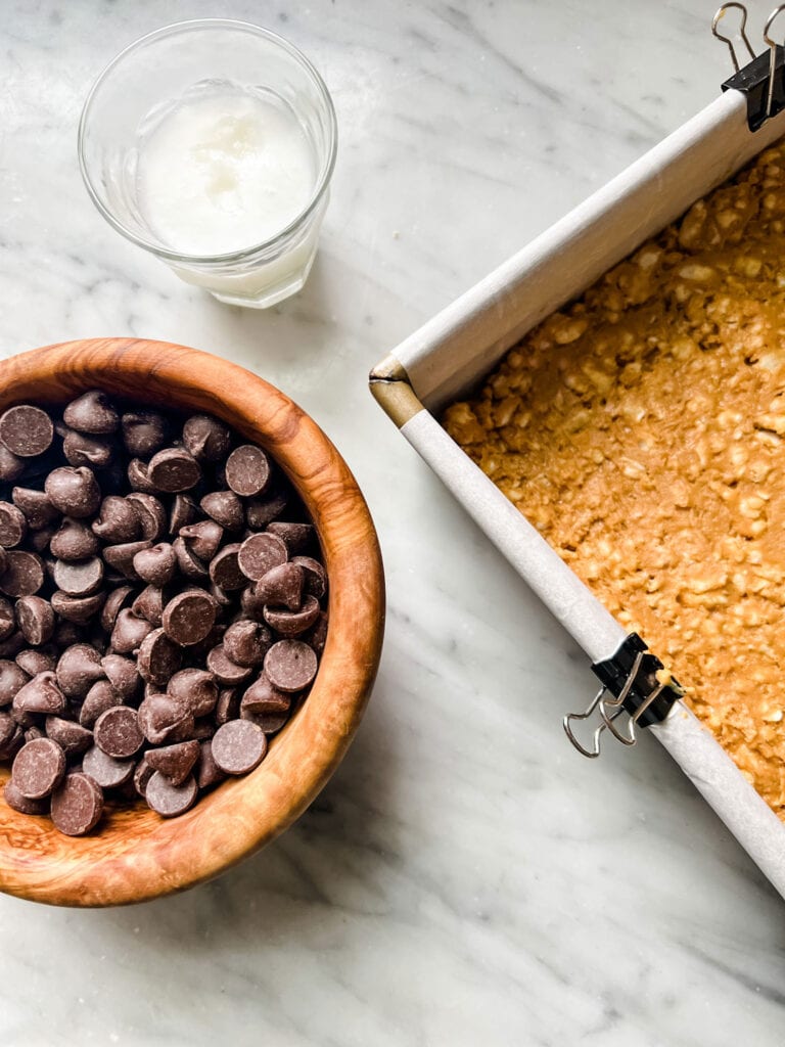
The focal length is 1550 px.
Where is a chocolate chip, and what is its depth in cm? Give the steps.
Location: (77, 805)
Edge pixels: (71, 835), (83, 774)
Apparent span = sqrt((83 - 71)^2 + (835 - 774)^2) = 62 px
True span ≈ 1.7 cm
Distance = focal length * true span / apparent span = 1550 * 1.7 / 62 = 42.5 cm
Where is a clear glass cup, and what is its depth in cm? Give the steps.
Location: (165, 90)
Edge pixels: (156, 32), (279, 300)
Apparent span = sqrt((279 - 156)^2 + (300 - 32)^2) = 295 px
True span ≈ 8.9 cm
Distance = focal length * true span / apparent span = 1550 * 8.9 / 295 = 46.8 cm
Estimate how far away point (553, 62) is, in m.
0.49
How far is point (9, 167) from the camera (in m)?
0.49
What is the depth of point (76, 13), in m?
0.50
